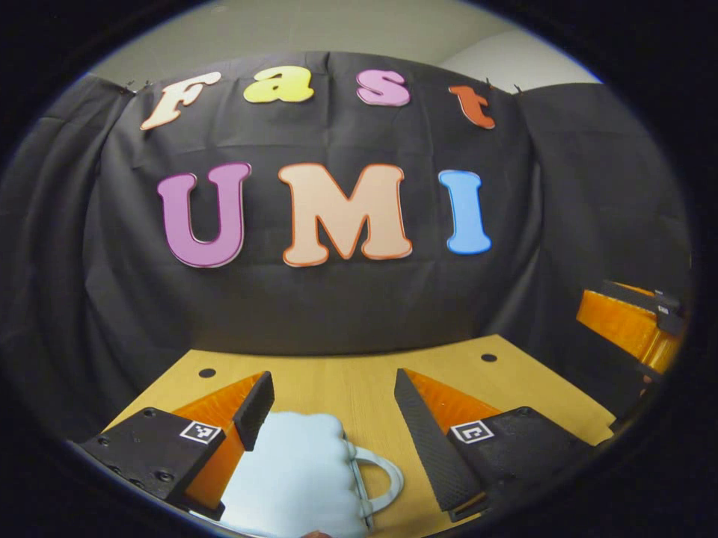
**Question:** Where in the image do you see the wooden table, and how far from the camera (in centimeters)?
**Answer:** (351, 378), 55.3cm

